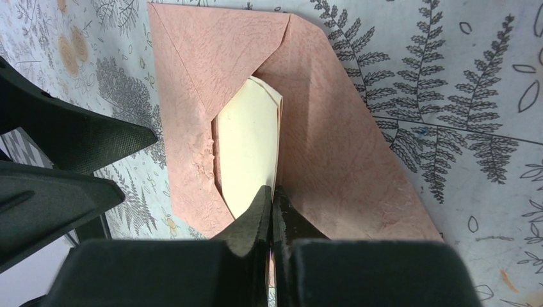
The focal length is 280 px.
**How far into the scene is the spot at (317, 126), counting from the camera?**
12.1 centimetres

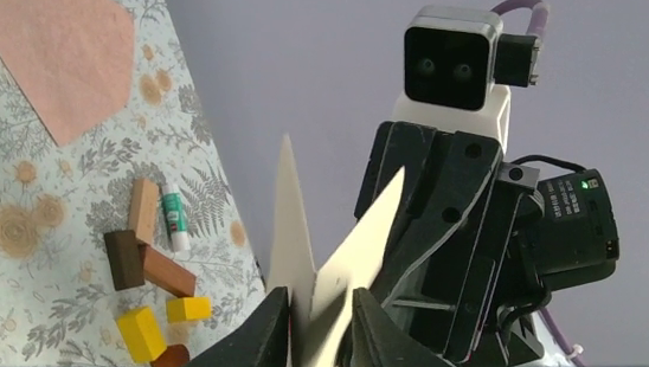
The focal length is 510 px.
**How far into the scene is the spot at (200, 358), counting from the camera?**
8.9 centimetres

